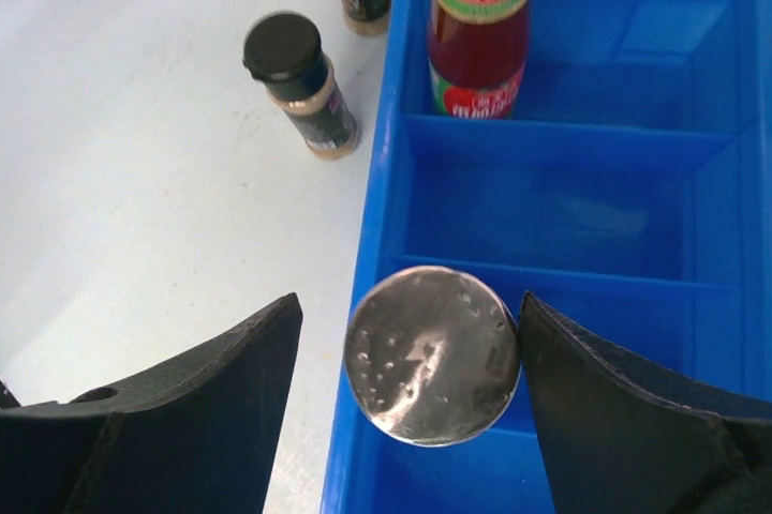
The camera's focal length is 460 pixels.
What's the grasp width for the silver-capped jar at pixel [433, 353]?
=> 5.0 centimeters
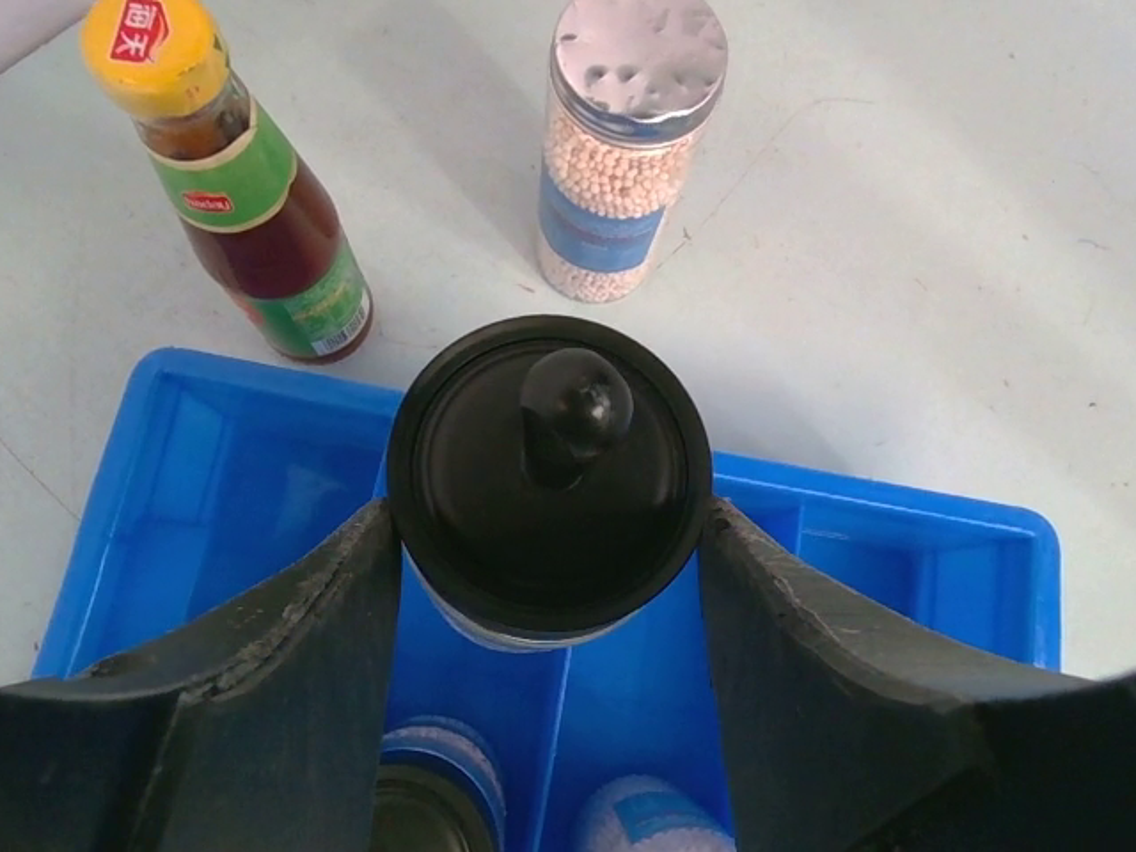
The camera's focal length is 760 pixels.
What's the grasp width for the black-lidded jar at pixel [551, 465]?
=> 5.8 centimeters
